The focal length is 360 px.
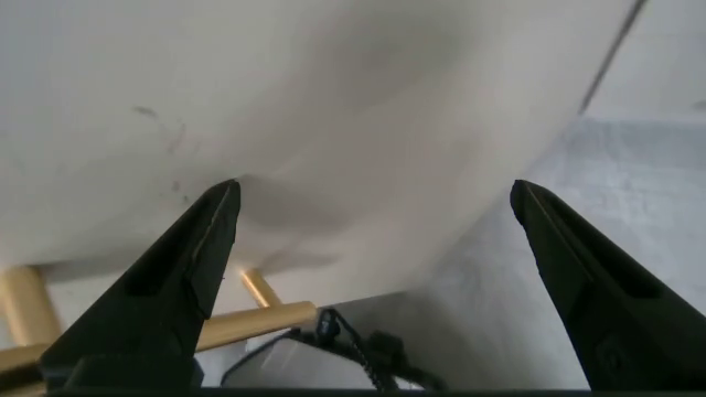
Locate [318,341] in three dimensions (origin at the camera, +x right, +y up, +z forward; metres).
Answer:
(-0.051, -0.220, 0.546)

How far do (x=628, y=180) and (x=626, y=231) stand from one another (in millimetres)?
89

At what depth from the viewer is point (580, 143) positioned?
657 millimetres

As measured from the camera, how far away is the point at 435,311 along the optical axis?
27.50 inches

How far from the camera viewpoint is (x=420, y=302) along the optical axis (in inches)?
28.08

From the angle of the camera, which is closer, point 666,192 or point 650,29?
point 650,29

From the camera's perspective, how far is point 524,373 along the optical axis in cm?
61.9

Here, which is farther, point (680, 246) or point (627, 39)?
point (680, 246)

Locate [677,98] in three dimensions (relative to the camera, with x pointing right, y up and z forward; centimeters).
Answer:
(44.2, 13.2, 48.7)

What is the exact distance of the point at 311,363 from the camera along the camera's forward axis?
517mm

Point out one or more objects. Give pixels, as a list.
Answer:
- door panel [331,99]
- handle [265,320]

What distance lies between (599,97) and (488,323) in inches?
16.38

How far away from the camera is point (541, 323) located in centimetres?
62.5

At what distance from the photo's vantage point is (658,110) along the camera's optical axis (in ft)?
1.718

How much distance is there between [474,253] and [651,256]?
0.276 metres

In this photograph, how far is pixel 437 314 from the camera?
69.6 cm

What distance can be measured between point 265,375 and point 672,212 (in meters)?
0.699
